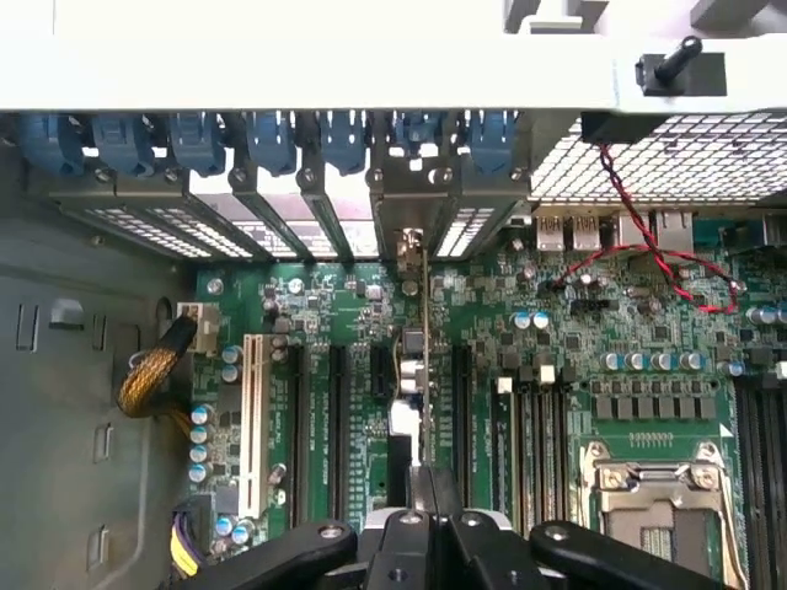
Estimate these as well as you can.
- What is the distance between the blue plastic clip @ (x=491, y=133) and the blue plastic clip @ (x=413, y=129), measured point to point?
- The straight-line distance between the blue plastic clip @ (x=491, y=133) and the blue plastic clip @ (x=413, y=129) is 22mm.
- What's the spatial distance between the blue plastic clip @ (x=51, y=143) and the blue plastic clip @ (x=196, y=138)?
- Going straight from the blue plastic clip @ (x=51, y=143) to the blue plastic clip @ (x=196, y=138) covers 39mm.
